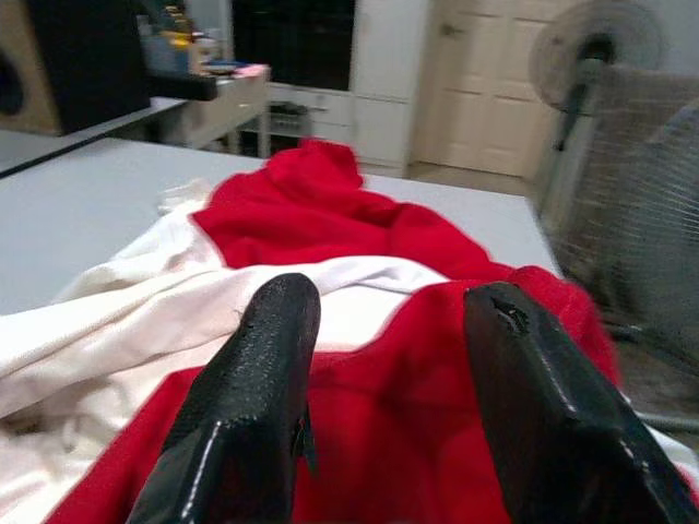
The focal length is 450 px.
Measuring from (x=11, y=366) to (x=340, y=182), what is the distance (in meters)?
0.329

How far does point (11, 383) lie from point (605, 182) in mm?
953

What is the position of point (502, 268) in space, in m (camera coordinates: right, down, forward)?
(0.115, 0.003, 0.339)

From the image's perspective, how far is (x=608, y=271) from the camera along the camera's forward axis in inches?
31.36

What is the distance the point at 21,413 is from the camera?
0.745 feet

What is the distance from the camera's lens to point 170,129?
98.6 centimetres

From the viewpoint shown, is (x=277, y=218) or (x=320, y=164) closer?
(x=277, y=218)

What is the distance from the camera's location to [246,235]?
0.337 meters

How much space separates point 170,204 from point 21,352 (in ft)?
1.061

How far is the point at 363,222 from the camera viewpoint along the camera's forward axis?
37.5 cm

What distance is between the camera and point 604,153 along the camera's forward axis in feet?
2.813

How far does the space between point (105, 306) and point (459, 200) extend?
50.3 centimetres

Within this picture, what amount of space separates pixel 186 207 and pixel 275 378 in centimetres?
46.7

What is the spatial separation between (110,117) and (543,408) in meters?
0.938

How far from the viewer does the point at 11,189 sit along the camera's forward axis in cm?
53.5

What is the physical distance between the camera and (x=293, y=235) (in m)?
0.332

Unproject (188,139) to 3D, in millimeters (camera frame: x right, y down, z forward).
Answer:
(-376, -284, 1007)

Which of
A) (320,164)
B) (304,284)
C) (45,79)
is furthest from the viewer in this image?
(45,79)

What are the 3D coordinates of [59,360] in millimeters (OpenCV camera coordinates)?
(-147, 49, 220)

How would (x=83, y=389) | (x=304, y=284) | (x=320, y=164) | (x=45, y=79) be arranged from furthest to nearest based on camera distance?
(x=45, y=79) > (x=320, y=164) > (x=83, y=389) > (x=304, y=284)

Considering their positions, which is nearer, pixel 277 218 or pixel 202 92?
pixel 277 218

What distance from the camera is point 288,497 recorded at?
2.59 inches

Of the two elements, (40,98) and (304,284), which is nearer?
(304,284)
